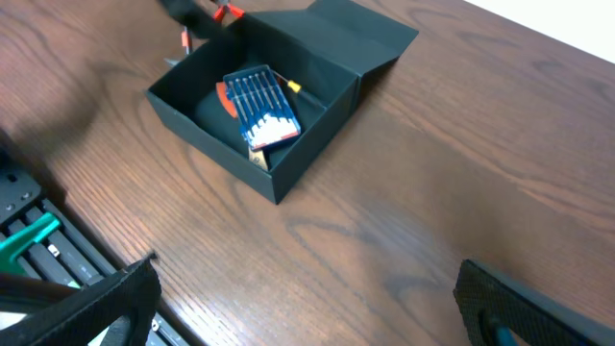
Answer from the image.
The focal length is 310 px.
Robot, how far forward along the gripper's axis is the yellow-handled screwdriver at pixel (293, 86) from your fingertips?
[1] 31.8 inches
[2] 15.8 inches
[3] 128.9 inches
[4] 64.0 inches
2
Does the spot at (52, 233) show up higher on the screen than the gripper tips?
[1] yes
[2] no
1
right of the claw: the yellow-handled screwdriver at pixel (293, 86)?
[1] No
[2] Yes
1
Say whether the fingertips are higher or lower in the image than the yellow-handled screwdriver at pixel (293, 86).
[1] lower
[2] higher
1
